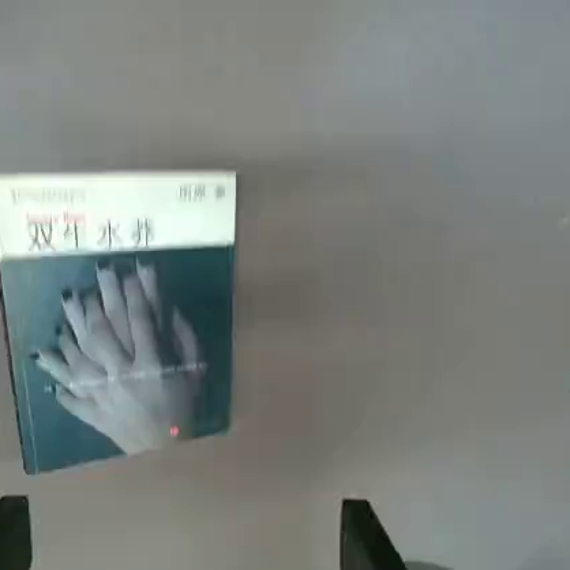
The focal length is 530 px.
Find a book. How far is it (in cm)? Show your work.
Position in the image: (115, 262)
Opposite edges: (110, 173), (115, 456)
Apparent size = sqrt((115 - 110)^2 + (456 - 173)^2) = 283 px
Actual size: about 21.0 cm
Distance from the camera = focal length * actual size / apparent size = 530 * 21.0 / 283 = 39.3 cm
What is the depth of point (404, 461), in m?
0.515
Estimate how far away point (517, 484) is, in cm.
56.1
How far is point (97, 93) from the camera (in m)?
0.349
